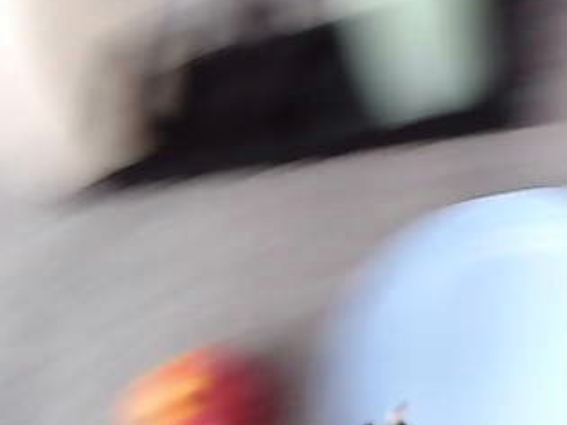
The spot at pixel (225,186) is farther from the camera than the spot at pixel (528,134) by 5.6 inches.
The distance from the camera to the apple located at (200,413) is 17.8 inches.
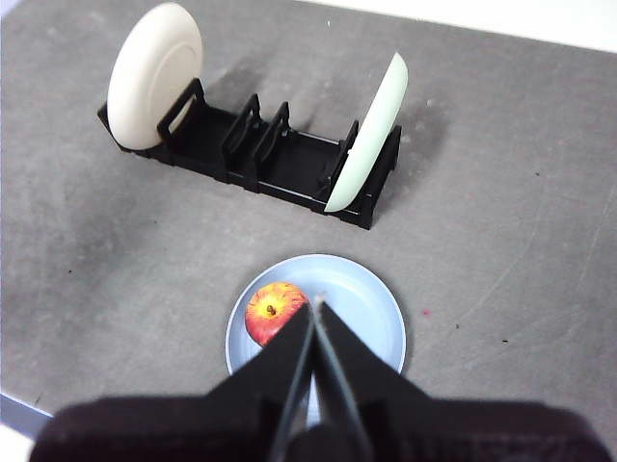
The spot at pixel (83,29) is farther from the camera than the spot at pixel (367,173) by 14.2 inches.
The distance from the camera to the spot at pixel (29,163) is 26.1 inches.
